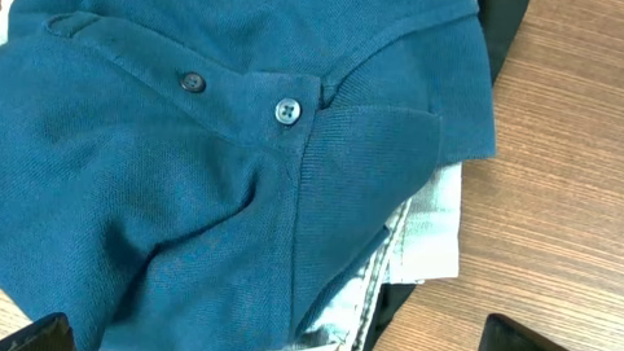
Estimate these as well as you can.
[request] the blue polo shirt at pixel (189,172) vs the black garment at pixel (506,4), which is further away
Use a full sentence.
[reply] Out of the blue polo shirt at pixel (189,172) and the black garment at pixel (506,4), the one further from the camera is the black garment.
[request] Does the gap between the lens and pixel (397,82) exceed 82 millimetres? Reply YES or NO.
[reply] YES.
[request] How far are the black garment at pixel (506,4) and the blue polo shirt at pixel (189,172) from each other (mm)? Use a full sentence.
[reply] The distance separating the black garment at pixel (506,4) and the blue polo shirt at pixel (189,172) is roughly 208 millimetres.
